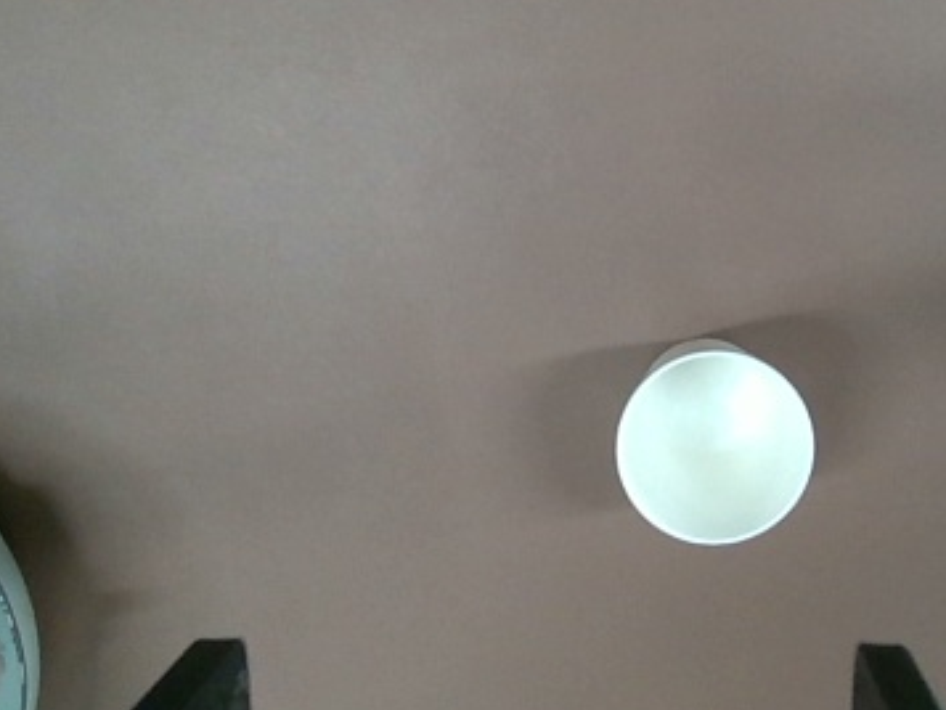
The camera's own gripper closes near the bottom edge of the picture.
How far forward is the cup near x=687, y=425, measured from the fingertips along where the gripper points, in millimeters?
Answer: roughly 284 mm
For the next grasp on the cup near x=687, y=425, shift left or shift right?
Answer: right
